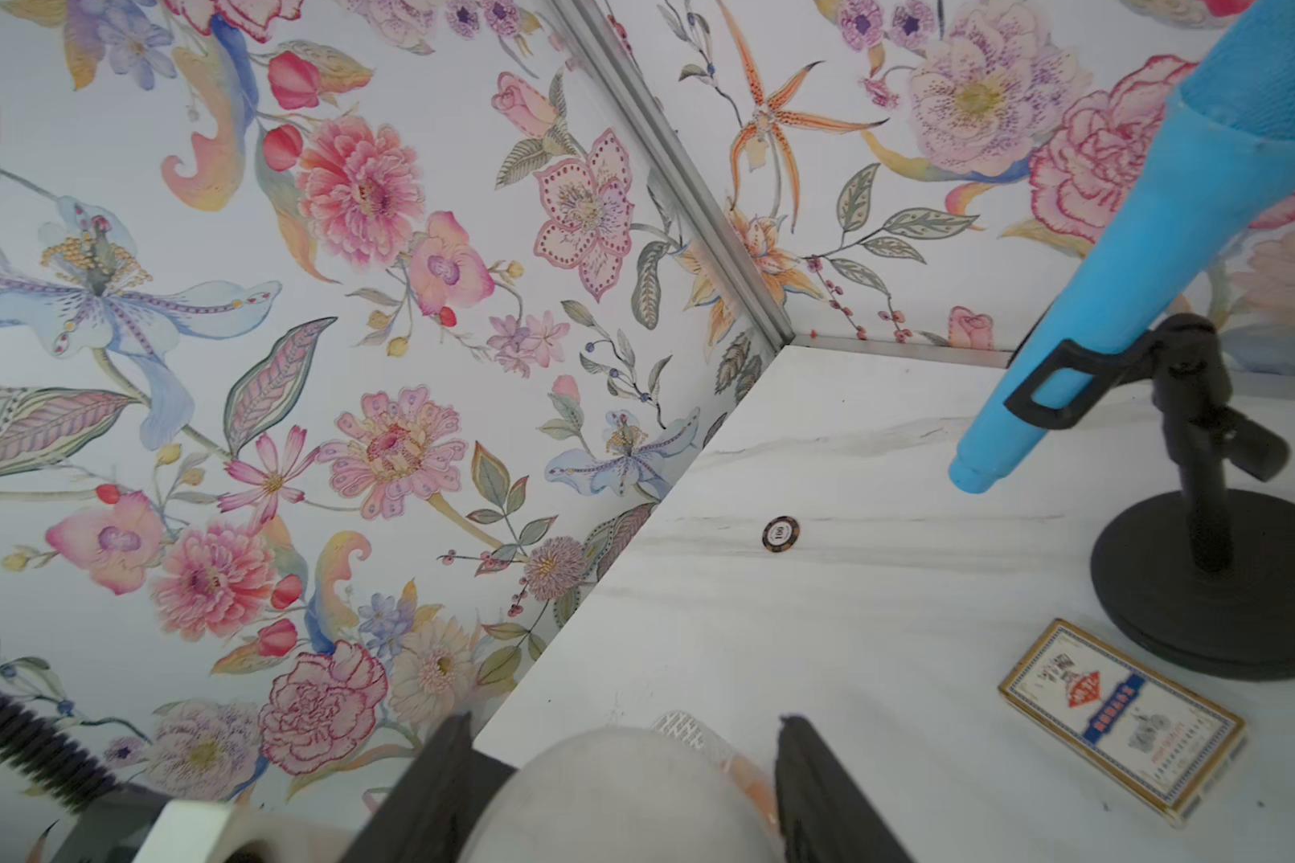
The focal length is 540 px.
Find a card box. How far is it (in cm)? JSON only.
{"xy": [1124, 723], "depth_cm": 29.7}
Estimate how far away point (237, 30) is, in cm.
48.8
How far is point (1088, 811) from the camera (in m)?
0.298
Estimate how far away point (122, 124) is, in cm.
46.9
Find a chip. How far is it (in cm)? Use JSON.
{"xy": [780, 533], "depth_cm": 56.0}
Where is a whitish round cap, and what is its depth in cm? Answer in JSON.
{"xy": [621, 824], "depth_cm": 7.8}
